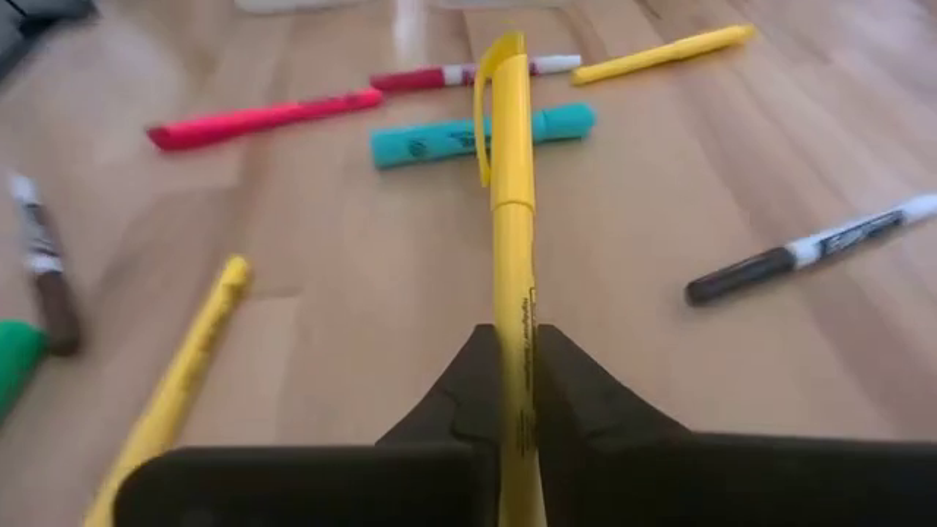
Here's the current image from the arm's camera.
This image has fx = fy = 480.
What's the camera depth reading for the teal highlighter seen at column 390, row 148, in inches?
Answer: Roughly 9.6 inches.
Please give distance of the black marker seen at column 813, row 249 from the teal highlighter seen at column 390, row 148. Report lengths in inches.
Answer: Roughly 7.7 inches in a straight line.
